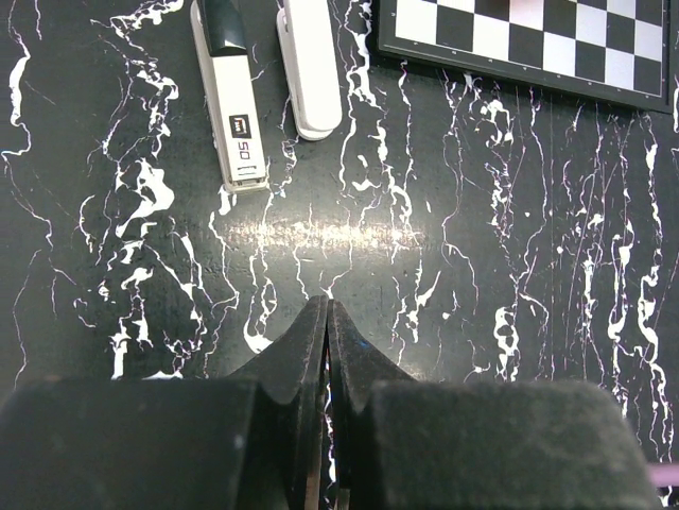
Operator: Need to know the nearer one: the spot at pixel (645, 253) or the spot at pixel (354, 232). Tell me briefly.
Robot: The spot at pixel (354, 232), I think.
Operator: How far back from the lens is the spot at pixel (226, 274)? (Unit: centimetres) Tell me briefly.
Robot: About 31.4 centimeters.
Operator: How much larger is the depth of the spot at pixel (309, 363) than that of the spot at pixel (508, 408)? (Unit: centimetres) Answer in a sentence.
Robot: The spot at pixel (309, 363) is 5.5 centimeters farther back.
Operator: Depth-wise, the spot at pixel (123, 442) or the spot at pixel (212, 207): which comes first? Answer in a sentence.
Robot: That would be the spot at pixel (123, 442).
Operator: How much distance lies between the spot at pixel (508, 408) and the spot at pixel (226, 274), point to point? (Unit: centimetres) Tell me briefly.
Robot: Around 29.6 centimeters, point to point.
